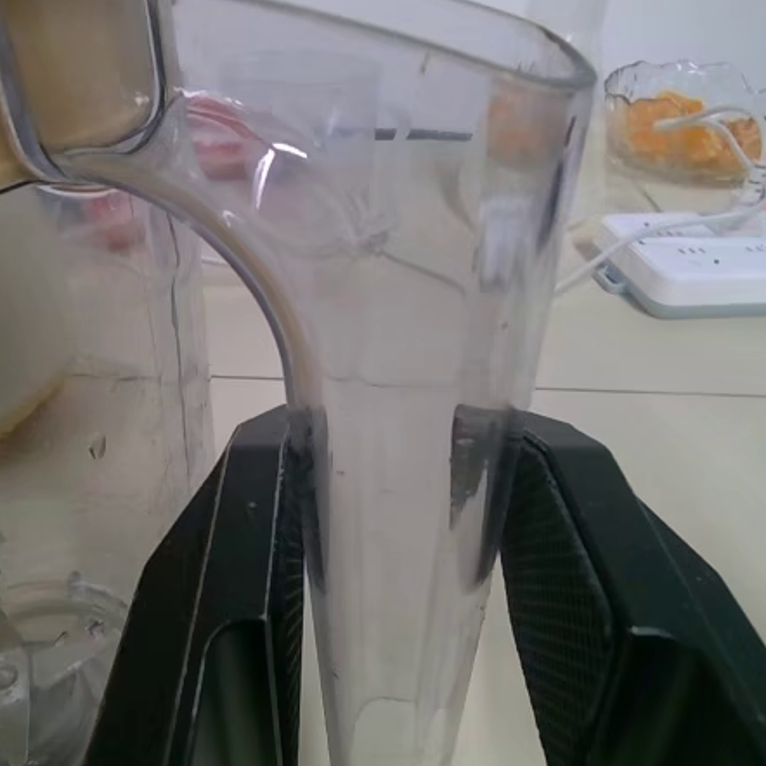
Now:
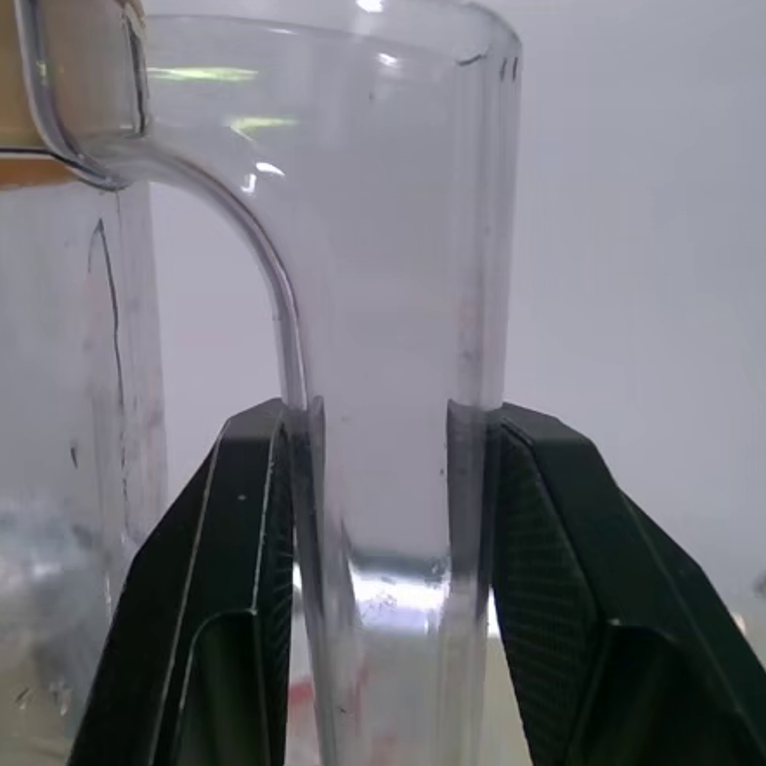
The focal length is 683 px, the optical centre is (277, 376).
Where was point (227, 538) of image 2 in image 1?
on the gripper
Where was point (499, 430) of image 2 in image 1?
on the gripper
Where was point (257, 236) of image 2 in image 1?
moved
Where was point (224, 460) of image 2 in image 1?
on the gripper
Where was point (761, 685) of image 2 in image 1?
on the gripper
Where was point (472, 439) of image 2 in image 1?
on the gripper
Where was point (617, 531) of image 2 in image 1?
on the gripper
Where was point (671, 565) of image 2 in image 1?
on the gripper
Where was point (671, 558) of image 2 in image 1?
on the gripper
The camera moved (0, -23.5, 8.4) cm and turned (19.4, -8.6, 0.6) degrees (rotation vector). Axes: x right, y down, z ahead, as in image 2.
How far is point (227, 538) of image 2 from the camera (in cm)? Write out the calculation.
Match in image 1: it moves with the camera, so can't triangulate
Depth by eye ≈ 6.7 cm
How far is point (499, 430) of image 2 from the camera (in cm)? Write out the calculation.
Match in image 1: it moves with the camera, so can't triangulate
Depth by eye ≈ 7.7 cm
